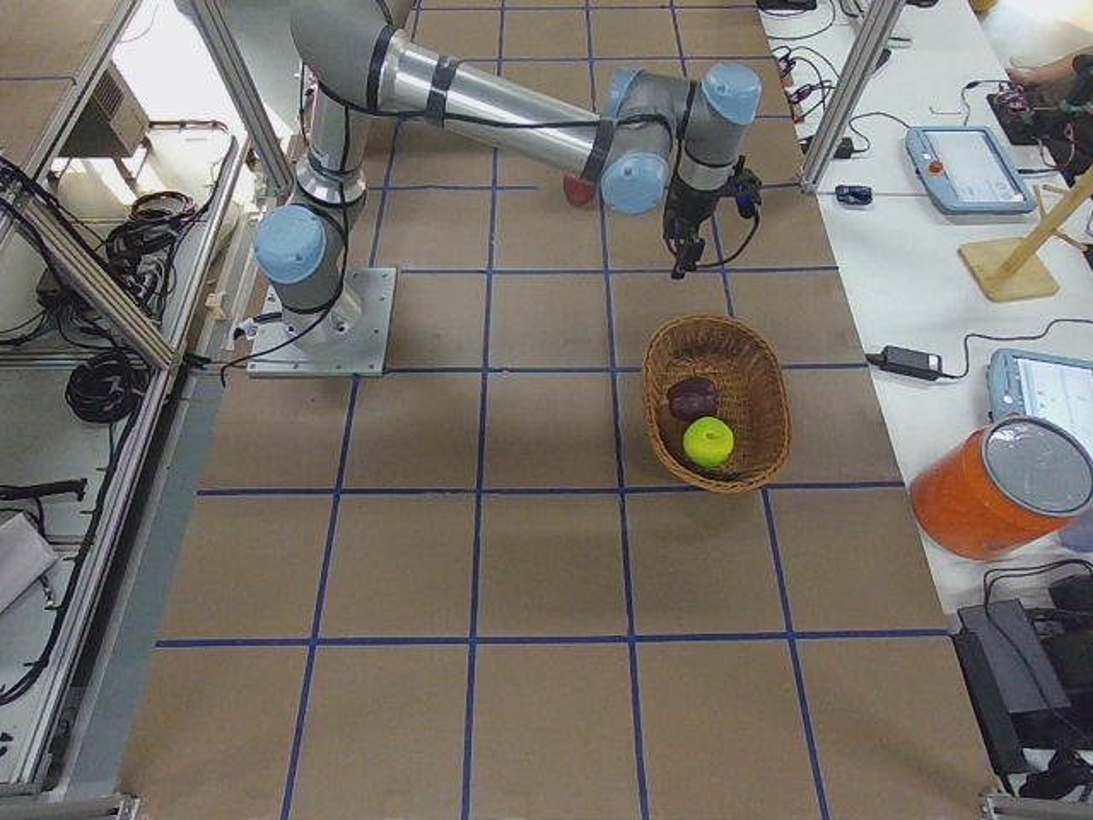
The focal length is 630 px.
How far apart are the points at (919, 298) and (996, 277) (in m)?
0.180
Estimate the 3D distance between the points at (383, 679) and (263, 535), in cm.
30.9
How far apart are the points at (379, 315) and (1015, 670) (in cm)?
119.3
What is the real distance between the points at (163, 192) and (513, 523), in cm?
213.1
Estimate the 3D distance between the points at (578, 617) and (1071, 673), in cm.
70.7
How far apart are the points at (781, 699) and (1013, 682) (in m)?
0.339
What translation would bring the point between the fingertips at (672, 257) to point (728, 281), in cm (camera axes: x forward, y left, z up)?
21.2, -15.7, -0.1
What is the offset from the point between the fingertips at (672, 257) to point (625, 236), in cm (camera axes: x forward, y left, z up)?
27.5, 4.3, 10.6
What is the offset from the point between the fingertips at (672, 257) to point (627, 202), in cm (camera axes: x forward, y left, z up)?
-29.8, 11.4, -0.1
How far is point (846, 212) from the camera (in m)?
1.483
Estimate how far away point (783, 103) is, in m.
1.574
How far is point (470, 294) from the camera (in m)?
1.273
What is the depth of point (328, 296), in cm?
110.9
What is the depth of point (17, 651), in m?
1.561
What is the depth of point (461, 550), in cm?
101.2
